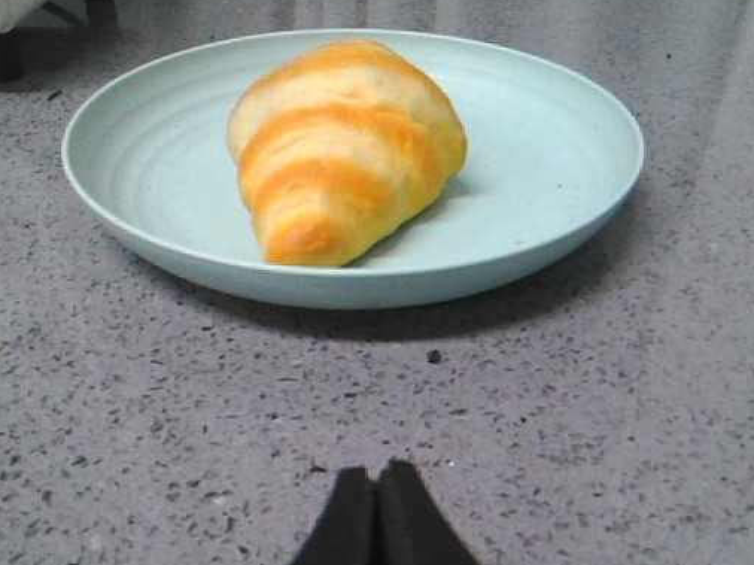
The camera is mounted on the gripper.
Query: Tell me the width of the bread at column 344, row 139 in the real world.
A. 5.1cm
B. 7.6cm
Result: B. 7.6cm
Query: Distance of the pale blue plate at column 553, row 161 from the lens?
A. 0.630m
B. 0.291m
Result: B. 0.291m
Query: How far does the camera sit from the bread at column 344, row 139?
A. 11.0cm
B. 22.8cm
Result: B. 22.8cm
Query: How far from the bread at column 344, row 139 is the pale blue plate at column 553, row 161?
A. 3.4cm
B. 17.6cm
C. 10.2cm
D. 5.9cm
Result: C. 10.2cm
